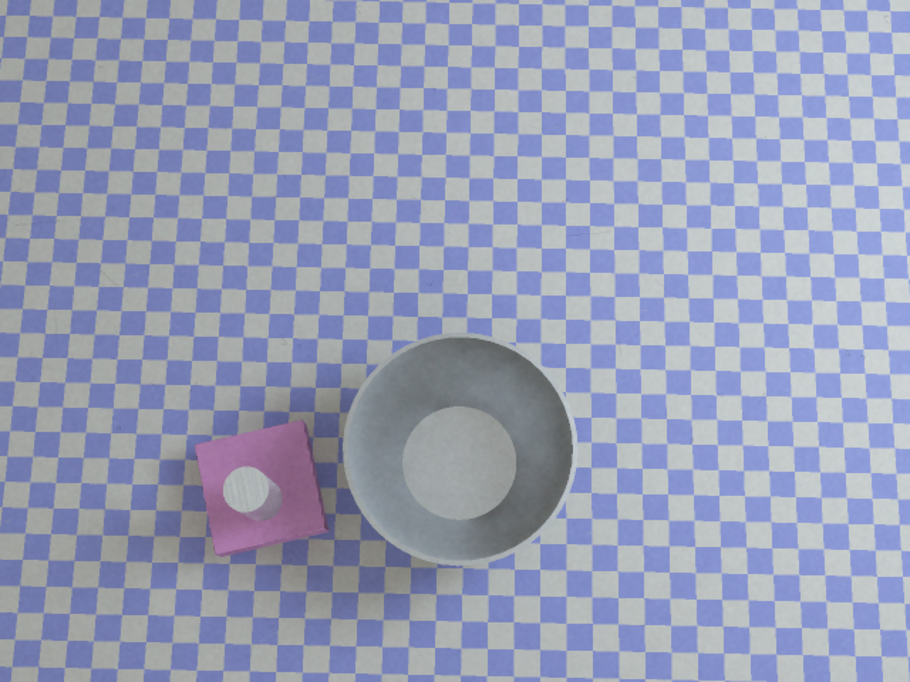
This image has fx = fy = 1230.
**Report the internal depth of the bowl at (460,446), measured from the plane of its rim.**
69mm.

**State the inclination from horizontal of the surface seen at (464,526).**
52°.

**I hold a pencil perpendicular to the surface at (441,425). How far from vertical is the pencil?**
0°.

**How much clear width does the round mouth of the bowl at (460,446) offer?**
130mm.

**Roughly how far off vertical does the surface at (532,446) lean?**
34°.

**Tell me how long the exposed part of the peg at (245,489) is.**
59mm.

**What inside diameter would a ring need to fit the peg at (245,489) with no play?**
26mm.

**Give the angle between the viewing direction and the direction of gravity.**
13°.

